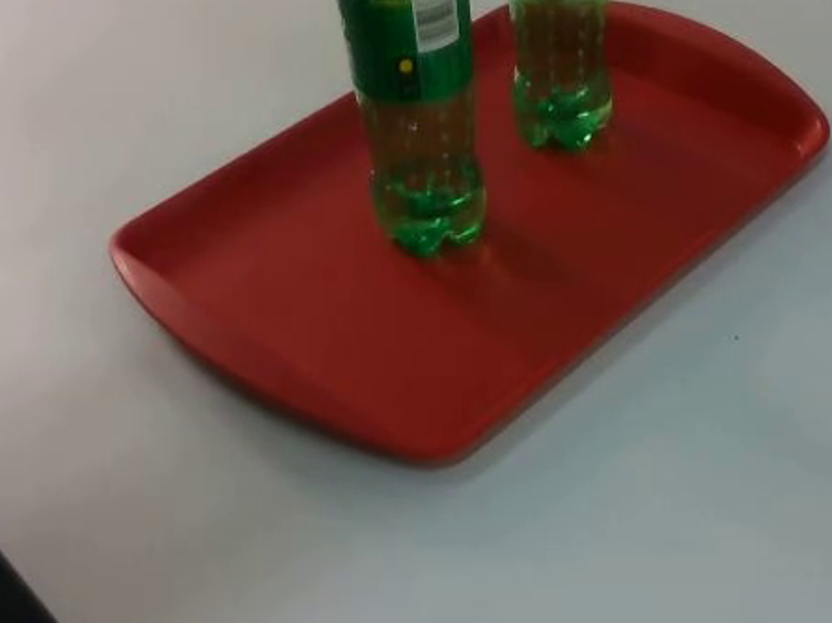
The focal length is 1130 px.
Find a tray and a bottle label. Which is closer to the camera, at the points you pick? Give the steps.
Tray: pixel (267, 267), depth: about 62.1 cm
Bottle label: pixel (409, 36), depth: about 52.2 cm
Comparison: 52.2 < 62.1
Answer: bottle label
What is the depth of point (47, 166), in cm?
69.2
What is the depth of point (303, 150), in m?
0.68
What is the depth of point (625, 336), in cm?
57.3
